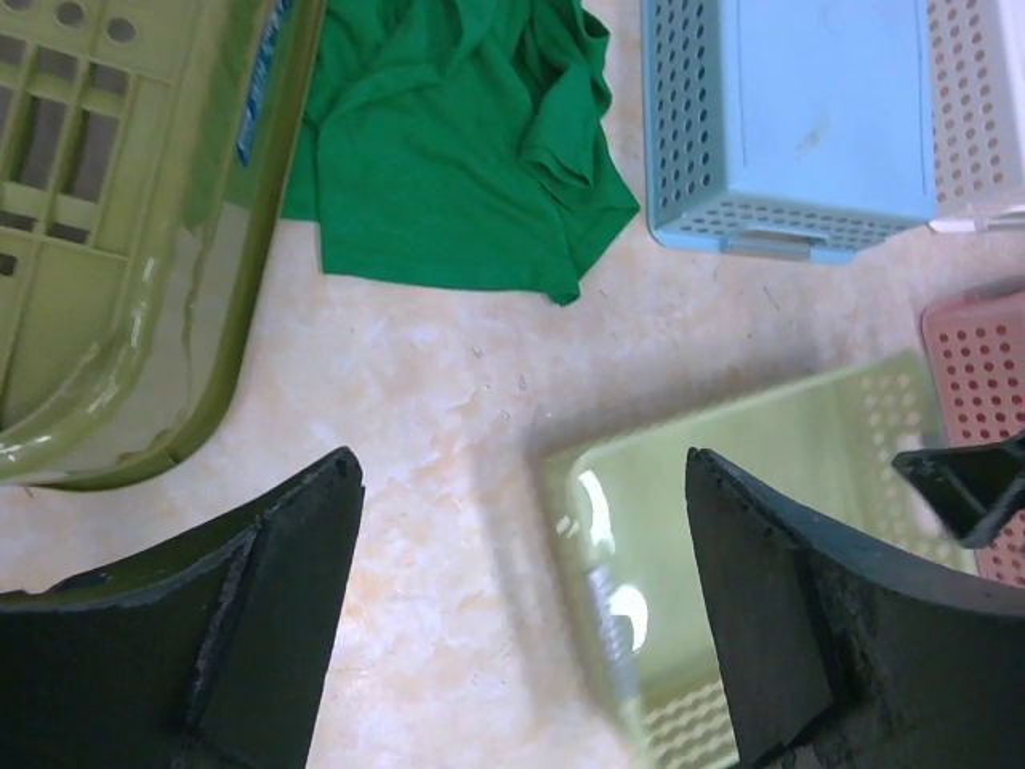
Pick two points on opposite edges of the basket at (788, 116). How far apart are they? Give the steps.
Real span ≈ 20.8 cm
Edge pixels: (646, 131), (929, 131)
Span in pixels = 929 - 646 = 283 px
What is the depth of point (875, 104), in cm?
44.2
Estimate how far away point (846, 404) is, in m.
0.53
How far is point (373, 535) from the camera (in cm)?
39.3
